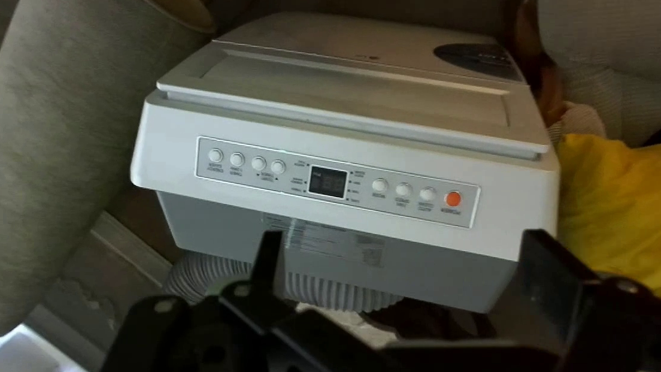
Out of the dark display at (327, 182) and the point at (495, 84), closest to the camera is the dark display at (327, 182).
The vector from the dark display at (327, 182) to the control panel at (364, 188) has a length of 4.1 centimetres.
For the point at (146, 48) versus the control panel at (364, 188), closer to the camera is the control panel at (364, 188).
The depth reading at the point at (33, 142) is 68.2 centimetres.
